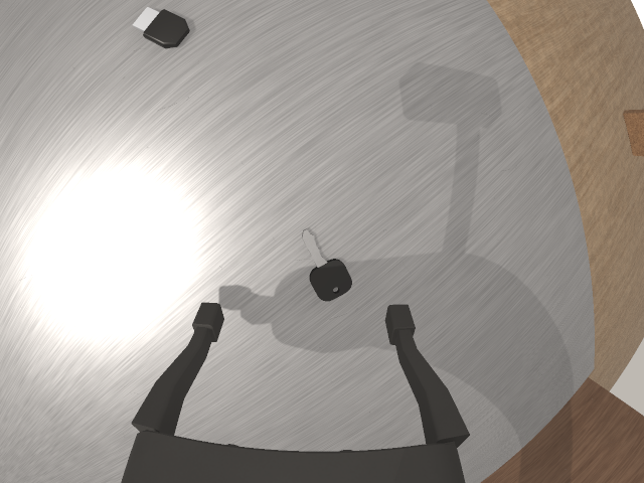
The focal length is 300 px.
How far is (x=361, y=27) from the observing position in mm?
144

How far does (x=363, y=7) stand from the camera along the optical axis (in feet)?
0.463

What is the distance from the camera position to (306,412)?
0.193 meters

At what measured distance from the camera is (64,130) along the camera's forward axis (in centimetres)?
12.1

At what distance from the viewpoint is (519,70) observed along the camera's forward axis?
170mm

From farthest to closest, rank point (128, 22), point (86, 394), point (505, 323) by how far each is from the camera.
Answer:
1. point (505, 323)
2. point (86, 394)
3. point (128, 22)

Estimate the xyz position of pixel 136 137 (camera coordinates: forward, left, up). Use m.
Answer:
(0.134, 0.101, 0.057)

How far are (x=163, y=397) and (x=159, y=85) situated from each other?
0.153m

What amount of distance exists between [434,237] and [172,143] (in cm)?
16.5

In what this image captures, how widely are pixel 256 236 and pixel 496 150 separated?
0.562 feet

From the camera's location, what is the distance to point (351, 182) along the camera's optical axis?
164 mm

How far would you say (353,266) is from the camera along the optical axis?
0.175 meters

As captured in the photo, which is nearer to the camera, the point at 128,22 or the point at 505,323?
the point at 128,22

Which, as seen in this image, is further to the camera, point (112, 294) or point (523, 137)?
point (523, 137)

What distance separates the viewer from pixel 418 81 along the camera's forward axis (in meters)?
0.158

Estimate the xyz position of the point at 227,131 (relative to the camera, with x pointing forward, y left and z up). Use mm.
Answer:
(144, 49, 58)

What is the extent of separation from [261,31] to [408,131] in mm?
103

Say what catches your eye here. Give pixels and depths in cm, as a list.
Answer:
- key (326, 273): 16.9 cm
- plug (162, 27): 11.6 cm
